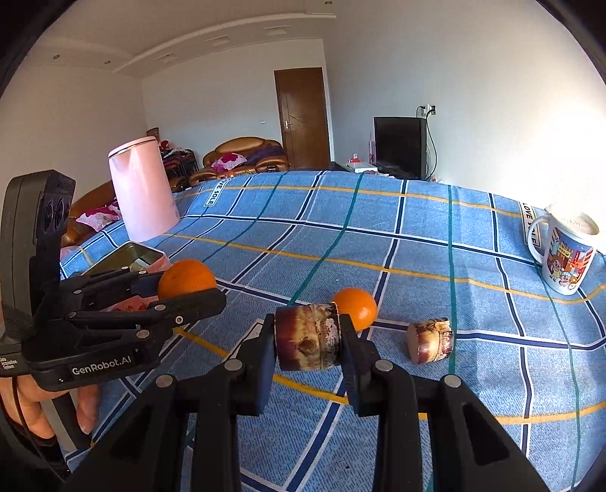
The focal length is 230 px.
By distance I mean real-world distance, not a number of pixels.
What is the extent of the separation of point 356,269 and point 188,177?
3991 mm

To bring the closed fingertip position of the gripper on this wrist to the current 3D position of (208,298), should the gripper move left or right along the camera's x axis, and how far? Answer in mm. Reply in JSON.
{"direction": "left", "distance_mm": 62}

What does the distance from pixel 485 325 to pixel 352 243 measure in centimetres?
19.9

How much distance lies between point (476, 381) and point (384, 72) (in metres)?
2.455

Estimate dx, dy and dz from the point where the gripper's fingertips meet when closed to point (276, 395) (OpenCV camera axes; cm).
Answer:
(-2.2, 6.0, 1.7)

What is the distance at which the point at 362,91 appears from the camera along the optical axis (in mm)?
2189

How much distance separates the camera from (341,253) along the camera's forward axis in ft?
0.956

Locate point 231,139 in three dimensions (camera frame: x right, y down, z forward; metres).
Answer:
(-1.359, -2.235, 3.700)

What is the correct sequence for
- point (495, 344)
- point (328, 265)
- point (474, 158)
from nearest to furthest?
point (495, 344) → point (328, 265) → point (474, 158)

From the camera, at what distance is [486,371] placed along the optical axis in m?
0.126

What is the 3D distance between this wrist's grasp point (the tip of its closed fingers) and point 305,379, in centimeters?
5.8

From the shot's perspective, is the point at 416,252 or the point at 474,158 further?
the point at 474,158

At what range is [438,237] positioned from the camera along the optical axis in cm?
28.9

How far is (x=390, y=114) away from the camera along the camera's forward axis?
5.830ft

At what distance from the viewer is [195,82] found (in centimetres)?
296.0

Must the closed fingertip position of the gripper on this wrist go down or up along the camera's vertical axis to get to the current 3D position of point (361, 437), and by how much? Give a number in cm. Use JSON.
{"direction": "down", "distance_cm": 7.4}

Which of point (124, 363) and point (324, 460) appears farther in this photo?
point (324, 460)

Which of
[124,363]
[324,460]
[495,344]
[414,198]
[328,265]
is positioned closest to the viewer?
[124,363]

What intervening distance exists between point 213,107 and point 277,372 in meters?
4.565

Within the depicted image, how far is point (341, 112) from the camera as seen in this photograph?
3.193 m

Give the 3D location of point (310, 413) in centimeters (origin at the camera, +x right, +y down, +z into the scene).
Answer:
(0.3, 10.3, 13.3)

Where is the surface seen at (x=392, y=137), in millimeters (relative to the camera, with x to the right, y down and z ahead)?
(693, -986, 1581)

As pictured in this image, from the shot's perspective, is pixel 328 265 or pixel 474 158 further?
pixel 474 158

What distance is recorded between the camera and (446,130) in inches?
44.60

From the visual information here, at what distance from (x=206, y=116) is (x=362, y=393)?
182.50 inches

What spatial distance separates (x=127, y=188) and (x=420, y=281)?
0.532 meters

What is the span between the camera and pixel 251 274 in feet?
0.886
